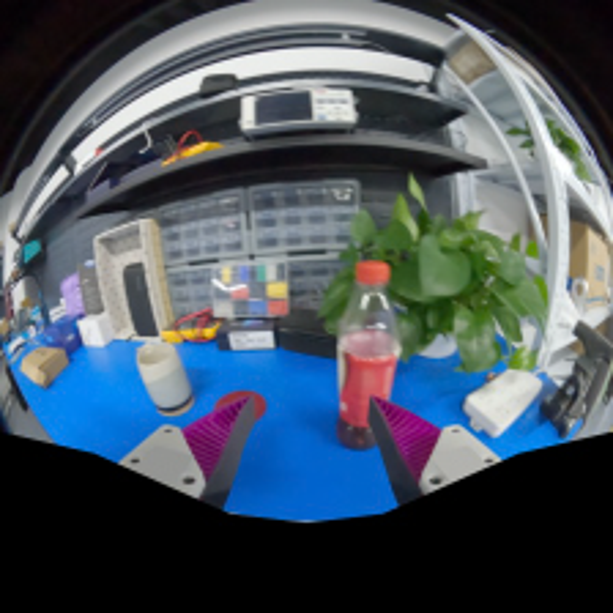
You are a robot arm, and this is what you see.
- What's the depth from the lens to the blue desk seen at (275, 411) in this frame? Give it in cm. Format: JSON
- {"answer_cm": 34.1}
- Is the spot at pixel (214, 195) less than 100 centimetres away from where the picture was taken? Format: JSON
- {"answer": true}
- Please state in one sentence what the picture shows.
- The picture shows a wide-angle view of a cluttered workbench with a blue surface, on which a red-capped bottle, a pale cup and a leafy green plant stand before storage drawers and shelves, with two gripper fingers in the foreground.
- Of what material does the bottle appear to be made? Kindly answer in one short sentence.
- The bottle appears to be made of clear plastic.
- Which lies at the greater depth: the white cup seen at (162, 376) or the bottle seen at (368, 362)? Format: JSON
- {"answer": "white cup"}
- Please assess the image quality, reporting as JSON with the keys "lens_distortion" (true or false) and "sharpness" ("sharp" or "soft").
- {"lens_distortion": true, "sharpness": "soft"}
